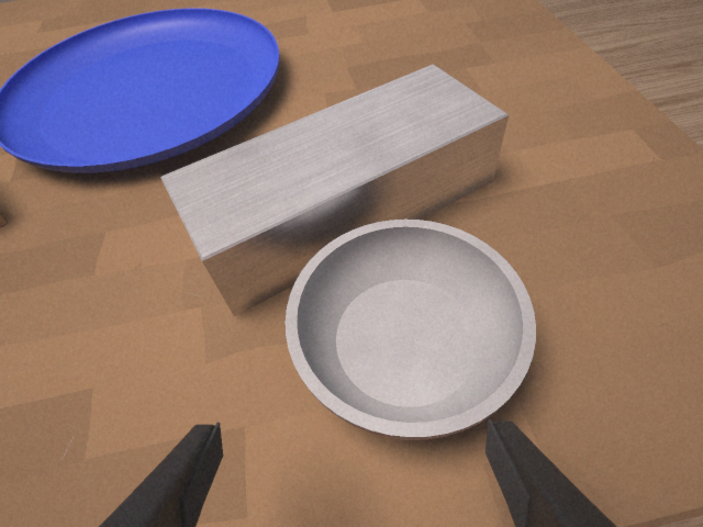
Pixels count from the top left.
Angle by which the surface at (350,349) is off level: 0°
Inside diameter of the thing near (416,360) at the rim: 7.9 centimetres
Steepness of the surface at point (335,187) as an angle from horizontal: 1°
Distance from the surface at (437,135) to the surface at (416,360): 9.7 centimetres
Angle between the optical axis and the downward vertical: 37°
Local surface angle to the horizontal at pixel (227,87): 0°
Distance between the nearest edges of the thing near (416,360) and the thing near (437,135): 0.8 centimetres
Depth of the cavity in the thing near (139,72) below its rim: 1.5 centimetres
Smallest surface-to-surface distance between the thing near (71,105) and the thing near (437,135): 5.2 centimetres
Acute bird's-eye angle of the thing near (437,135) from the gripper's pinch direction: 31°
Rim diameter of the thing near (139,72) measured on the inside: 18.5 centimetres
